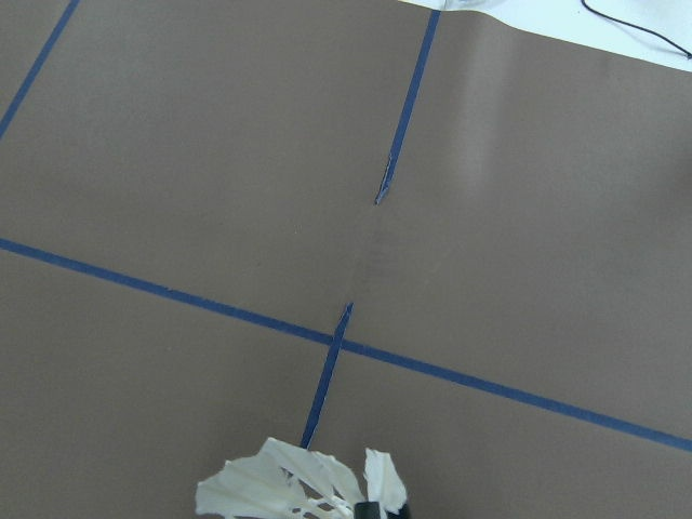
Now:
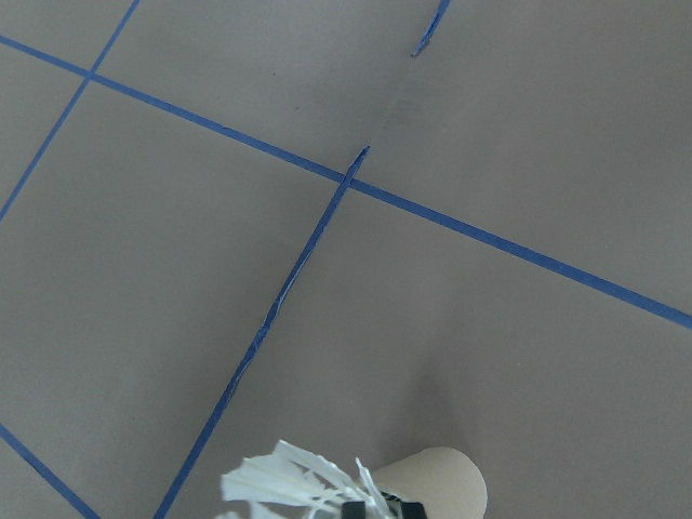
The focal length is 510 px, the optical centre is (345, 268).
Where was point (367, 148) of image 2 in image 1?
[350, 305]
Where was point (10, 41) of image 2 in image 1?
out of view
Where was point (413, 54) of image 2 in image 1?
[375, 201]
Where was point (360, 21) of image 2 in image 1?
[309, 163]
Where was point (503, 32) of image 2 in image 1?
[457, 180]
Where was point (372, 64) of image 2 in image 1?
[334, 211]
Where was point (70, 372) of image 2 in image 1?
out of view
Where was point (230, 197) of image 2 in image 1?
[199, 376]
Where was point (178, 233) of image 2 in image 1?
[137, 430]
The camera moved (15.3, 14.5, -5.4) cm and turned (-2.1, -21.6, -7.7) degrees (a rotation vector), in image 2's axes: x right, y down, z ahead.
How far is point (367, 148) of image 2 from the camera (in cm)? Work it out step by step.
Same point in image 1: (350, 305)
Lens distortion: small
With the camera's turn undone = (350, 305) rotated by (2.1, 21.6, 7.7) degrees = (548, 302)
Shift in x = 548 - 367 = 181 px
Pixels from centre = 548 - 345 = 203 px
Depth = (focal length × move right - pixels from centre × move ahead) / shift = (510 × 15.3 - 203 × (-5.4)) / 181 = (7803 - (-1096.2)) / 181 = 8899.2 / 181 = 49.2 cm
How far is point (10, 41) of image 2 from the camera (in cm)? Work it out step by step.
Same point in image 1: out of view, so can't triangulate
Depth ≈ 70.7 cm
